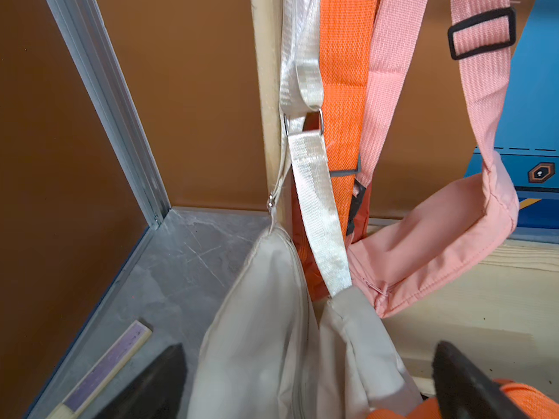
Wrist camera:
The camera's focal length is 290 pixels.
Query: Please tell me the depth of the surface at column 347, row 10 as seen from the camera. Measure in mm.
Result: Roughly 186 mm
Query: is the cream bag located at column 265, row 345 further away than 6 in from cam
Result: Yes
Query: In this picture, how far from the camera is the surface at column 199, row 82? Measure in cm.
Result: Roughly 47.5 cm
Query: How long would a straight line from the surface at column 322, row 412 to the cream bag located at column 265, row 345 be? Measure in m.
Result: Roughly 0.077 m
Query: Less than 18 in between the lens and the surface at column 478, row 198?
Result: Yes
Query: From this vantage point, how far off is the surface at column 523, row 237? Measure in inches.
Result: Roughly 20.2 in
